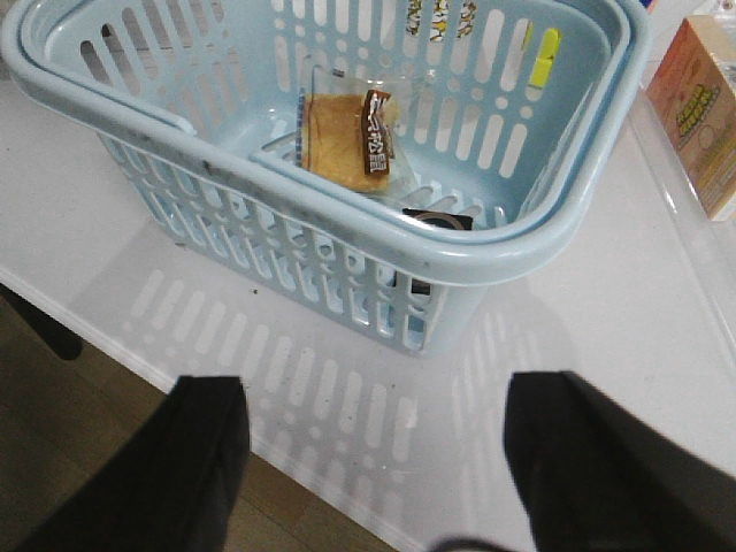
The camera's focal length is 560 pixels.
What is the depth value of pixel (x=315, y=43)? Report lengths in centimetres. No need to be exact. About 45 centimetres.
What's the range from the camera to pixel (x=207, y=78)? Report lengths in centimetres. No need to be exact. About 45 centimetres.
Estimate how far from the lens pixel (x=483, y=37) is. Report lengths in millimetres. About 387 millimetres.
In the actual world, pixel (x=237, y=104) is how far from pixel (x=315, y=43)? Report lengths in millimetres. About 89 millimetres.
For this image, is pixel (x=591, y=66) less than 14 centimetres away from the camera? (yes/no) No.
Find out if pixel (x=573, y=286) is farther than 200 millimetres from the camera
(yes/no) Yes.
